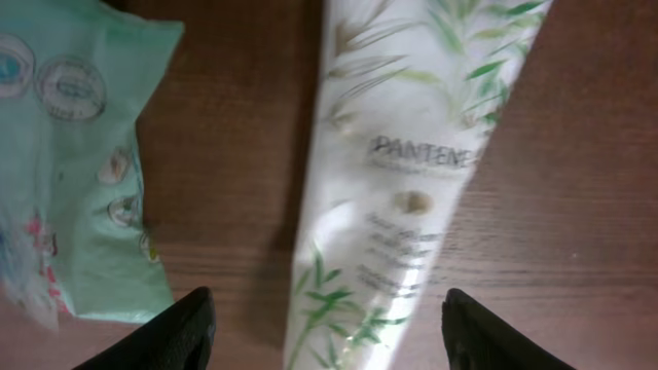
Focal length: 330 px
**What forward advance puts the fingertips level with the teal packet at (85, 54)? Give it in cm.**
Approx. 1.1 centimeters.

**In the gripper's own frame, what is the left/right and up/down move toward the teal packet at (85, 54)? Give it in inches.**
Left: 2.2 inches and up: 2.6 inches.

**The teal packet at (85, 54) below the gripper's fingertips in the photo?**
No.

